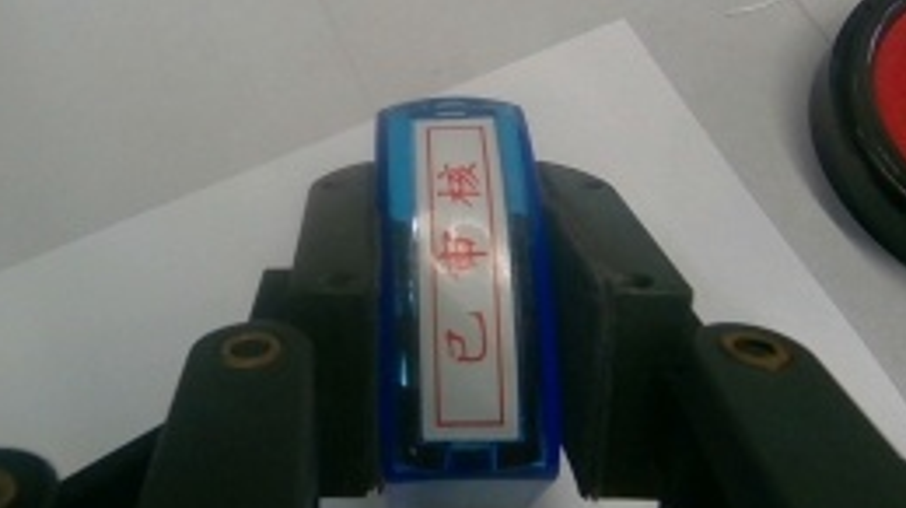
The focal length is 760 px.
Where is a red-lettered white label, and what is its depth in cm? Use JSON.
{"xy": [466, 317], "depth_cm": 8.7}
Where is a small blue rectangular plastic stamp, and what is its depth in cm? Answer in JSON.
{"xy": [466, 404], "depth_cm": 8.5}
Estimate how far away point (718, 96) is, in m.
0.15
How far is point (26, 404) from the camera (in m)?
0.14
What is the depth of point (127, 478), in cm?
6.6
